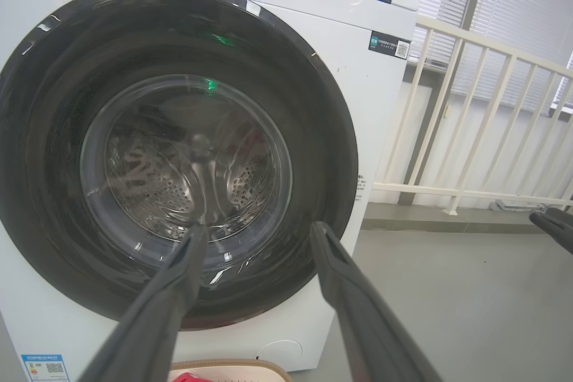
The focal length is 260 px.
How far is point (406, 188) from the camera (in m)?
1.531
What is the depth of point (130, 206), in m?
0.416
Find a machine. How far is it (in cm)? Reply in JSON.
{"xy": [150, 117], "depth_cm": 36.2}
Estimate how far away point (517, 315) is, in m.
0.859
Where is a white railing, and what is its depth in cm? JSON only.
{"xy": [551, 191], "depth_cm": 174.6}
